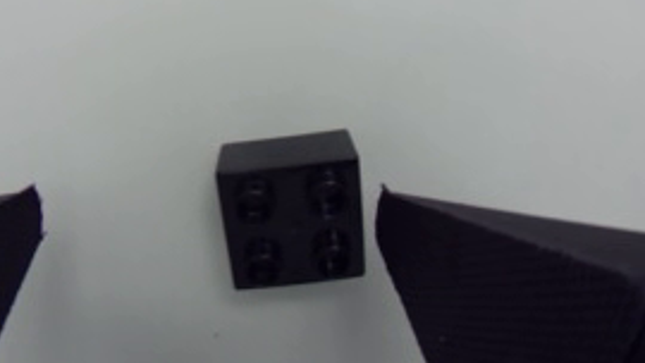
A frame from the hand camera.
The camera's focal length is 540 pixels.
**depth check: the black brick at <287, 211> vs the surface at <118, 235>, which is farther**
Looks like the surface at <118, 235>.

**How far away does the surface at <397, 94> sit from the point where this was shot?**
It's about 13.2 cm away.

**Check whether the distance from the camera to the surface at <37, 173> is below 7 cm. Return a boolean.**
false

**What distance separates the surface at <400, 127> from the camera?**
Close to 13.6 cm.

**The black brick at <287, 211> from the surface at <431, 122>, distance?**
It's about 4.4 cm.

